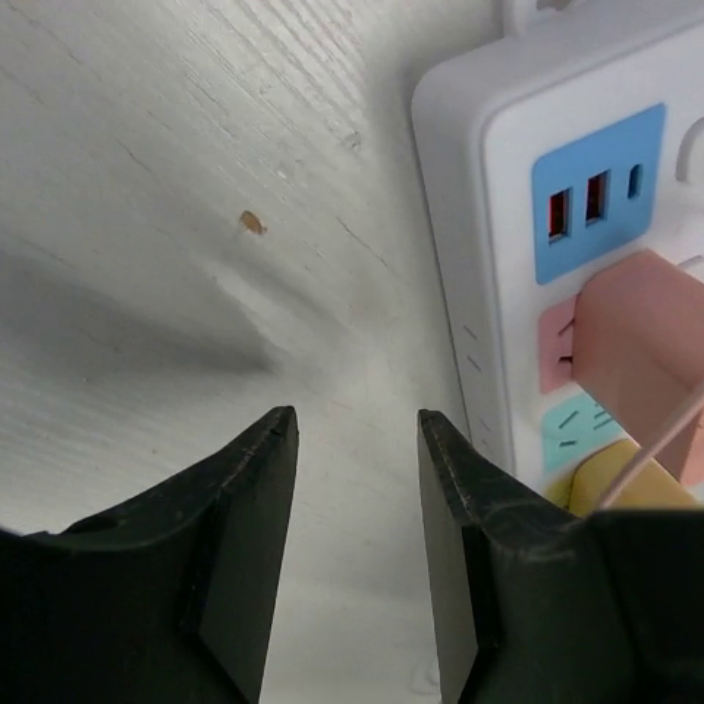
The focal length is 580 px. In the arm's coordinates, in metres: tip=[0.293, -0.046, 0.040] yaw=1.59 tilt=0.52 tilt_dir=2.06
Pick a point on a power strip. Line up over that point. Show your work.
Power strip: pixel (587, 140)
Spot straight below the gripper: (324, 376)
Gap right in the picture ≈ 0.048 m
Gap up in the picture ≈ 0.068 m
Picture right, in the arm's axes = (cos(yaw), sin(yaw)) = (cos(1.59), sin(1.59)) = (-0.019, 1.000)
Picture up, in the arm's axes = (-sin(yaw), cos(yaw)) = (-1.000, -0.019)
Move = gap right × picture right + gap up × picture up = 0.048 × (-0.019, 1.000) + 0.068 × (-1.000, -0.019) = (-0.069, 0.047) m
Goal = tip + move = (0.293, -0.046) + (-0.069, 0.047) = (0.224, 0.001) m
Length of the move = √((-0.069)² + 0.047²) = 0.083 m
Already lined up (within 0.02 m)? 0.083 ≥ 0.02, so no
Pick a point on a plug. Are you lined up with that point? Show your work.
Plug: pixel (653, 330)
Spot straight below the gripper: (324, 376)
Gap right in the picture ≈ 0.062 m
Gap up in the picture ≈ 0.029 m
Picture right, in the arm's axes = (cos(yaw), sin(yaw)) = (cos(1.59), sin(1.59)) = (-0.019, 1.000)
Picture up, in the arm's axes = (-sin(yaw), cos(yaw)) = (-1.000, -0.019)
Move = gap right × picture right + gap up × picture up = 0.062 × (-0.019, 1.000) + 0.029 × (-1.000, -0.019) = (-0.030, 0.061) m
Goal = tip + move = (0.293, -0.046) + (-0.030, 0.061) = (0.263, 0.015) m
Length of the move = √((-0.030)² + 0.061²) = 0.068 m
Lined up (within 0.02 m)? 0.068 ≥ 0.02, so no
